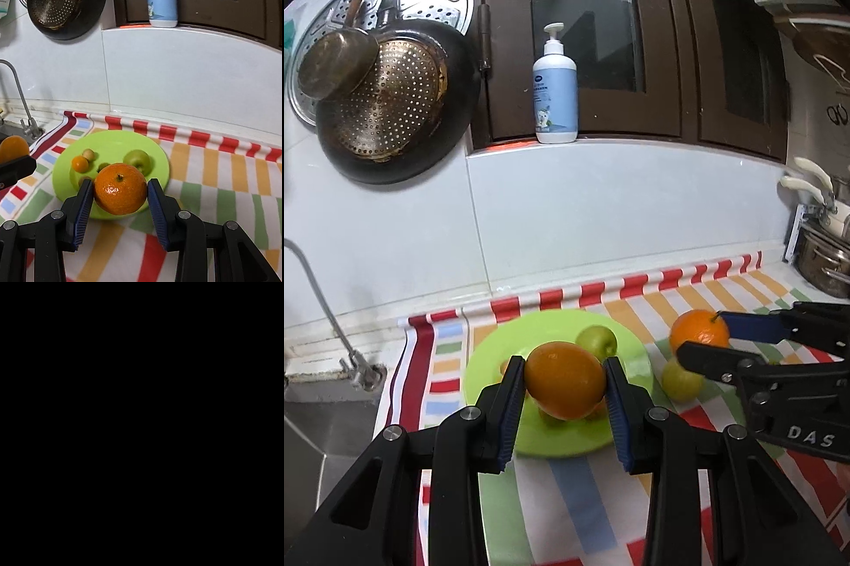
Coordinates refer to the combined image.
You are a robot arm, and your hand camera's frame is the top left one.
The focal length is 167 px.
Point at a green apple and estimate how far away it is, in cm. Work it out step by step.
Pixel: (136, 160)
Edge pixels: (127, 153), (152, 168)
Size in the image = sqrt((152 - 127)**2 + (168 - 153)**2) = 29 px
Real size ~ 5.1 cm
Depth = focal length * real size / size in the image = 167 * 5.1 / 29 = 29.4 cm
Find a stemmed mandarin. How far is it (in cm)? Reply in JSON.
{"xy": [120, 188], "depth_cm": 10.6}
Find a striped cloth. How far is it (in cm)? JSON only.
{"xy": [239, 195], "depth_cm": 23.7}
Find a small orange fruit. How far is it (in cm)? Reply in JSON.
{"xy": [79, 164], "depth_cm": 30.2}
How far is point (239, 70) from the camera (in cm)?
24.5
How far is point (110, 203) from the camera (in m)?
0.11
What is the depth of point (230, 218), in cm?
20.8
